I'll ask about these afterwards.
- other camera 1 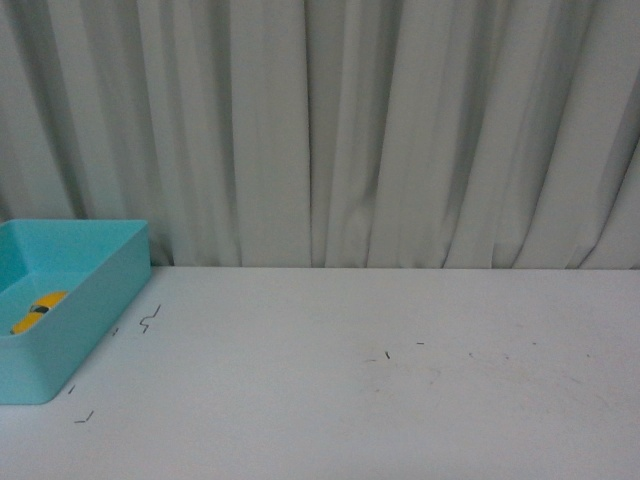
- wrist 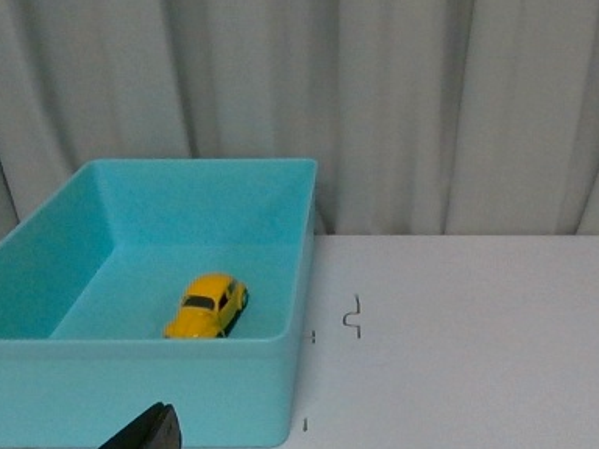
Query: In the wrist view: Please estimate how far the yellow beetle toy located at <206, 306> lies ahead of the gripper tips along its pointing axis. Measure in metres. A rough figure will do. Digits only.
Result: 0.34
